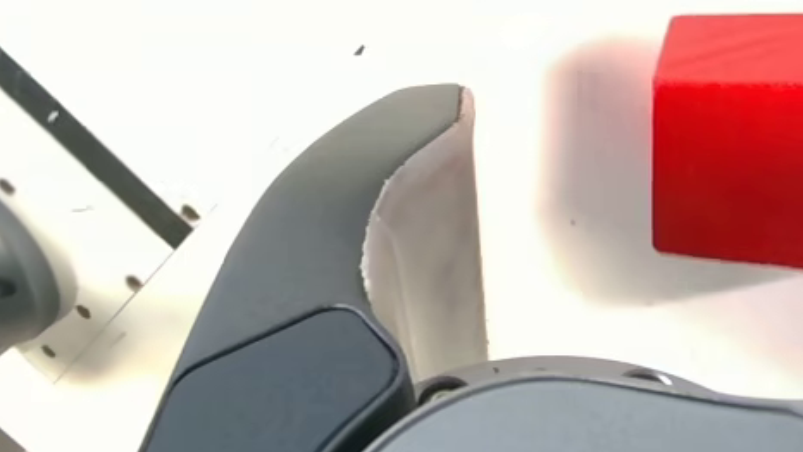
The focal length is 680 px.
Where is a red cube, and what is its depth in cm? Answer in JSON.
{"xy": [769, 138], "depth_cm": 12.0}
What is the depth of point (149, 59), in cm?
22.5
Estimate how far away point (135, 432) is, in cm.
36.8
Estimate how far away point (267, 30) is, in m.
0.201
